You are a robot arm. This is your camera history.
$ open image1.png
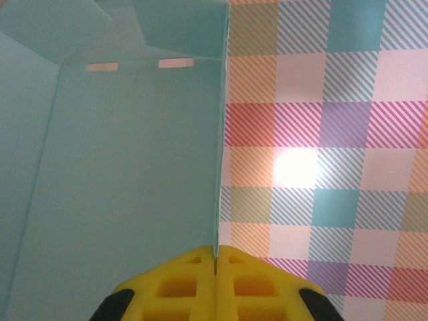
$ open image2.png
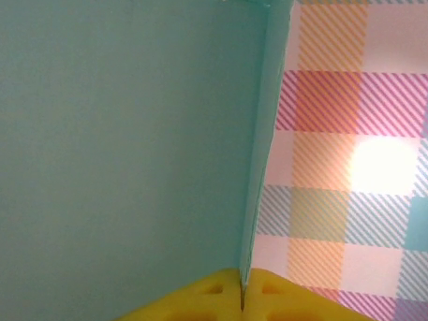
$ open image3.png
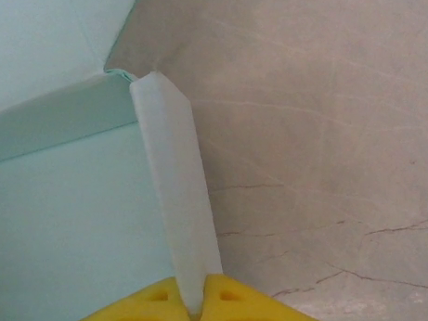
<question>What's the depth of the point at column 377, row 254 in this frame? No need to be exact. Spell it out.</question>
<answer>Twelve centimetres</answer>
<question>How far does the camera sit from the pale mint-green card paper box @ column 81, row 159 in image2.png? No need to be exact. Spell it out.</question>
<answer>Thirteen centimetres</answer>
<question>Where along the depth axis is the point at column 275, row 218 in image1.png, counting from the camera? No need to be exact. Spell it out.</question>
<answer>Fifty-eight centimetres</answer>
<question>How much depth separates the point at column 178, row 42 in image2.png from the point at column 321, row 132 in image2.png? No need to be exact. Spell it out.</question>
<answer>Thirty-nine centimetres</answer>
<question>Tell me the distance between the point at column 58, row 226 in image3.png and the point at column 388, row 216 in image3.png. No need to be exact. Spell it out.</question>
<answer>Twelve centimetres</answer>
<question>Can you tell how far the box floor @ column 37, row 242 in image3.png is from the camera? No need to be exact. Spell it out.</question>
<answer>Fourteen centimetres</answer>
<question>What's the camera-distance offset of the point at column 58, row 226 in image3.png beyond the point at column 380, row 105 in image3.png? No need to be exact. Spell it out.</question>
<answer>Two centimetres</answer>
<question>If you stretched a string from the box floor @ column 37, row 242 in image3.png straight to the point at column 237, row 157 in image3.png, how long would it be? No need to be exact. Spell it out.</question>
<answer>Nine centimetres</answer>
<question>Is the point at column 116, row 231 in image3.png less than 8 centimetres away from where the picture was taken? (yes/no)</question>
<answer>No</answer>
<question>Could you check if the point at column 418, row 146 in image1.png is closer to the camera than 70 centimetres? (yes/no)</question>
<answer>Yes</answer>
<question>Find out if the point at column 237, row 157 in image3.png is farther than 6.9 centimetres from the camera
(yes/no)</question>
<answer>Yes</answer>
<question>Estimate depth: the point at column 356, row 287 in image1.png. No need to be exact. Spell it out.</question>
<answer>Fifty-nine centimetres</answer>
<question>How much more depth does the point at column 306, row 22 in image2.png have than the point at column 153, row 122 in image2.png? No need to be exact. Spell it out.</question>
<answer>Thirty-six centimetres</answer>
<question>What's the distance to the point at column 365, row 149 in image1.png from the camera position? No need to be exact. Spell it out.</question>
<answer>Fifty-one centimetres</answer>
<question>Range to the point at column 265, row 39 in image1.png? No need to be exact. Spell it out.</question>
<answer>Forty-eight centimetres</answer>
